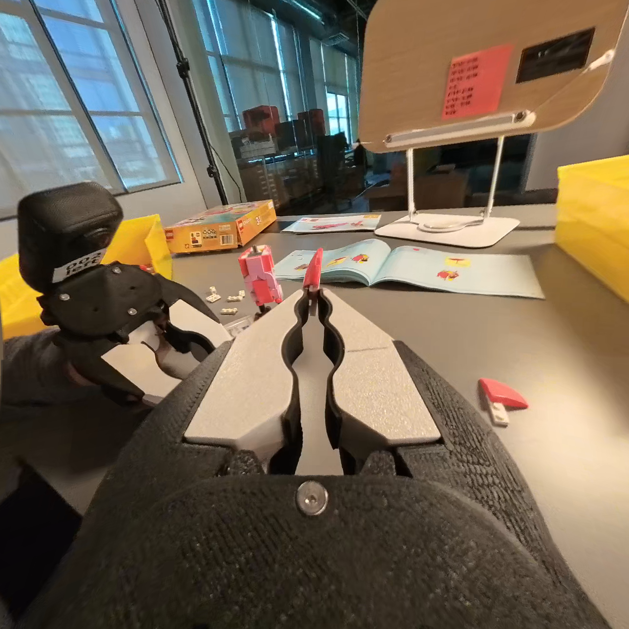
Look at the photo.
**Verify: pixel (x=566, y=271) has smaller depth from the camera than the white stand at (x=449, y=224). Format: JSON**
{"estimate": true}

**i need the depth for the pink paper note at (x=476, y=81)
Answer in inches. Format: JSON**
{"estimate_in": 15.4}

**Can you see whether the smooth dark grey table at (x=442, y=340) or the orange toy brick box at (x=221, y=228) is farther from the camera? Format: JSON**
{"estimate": "orange toy brick box"}

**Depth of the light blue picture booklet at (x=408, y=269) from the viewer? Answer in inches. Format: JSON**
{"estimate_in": 14.8}

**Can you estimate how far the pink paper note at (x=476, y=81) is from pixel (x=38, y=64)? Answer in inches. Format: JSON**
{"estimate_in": 139.2}

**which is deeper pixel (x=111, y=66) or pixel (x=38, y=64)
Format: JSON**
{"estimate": "pixel (x=111, y=66)"}

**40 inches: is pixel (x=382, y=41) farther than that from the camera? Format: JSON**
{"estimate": false}

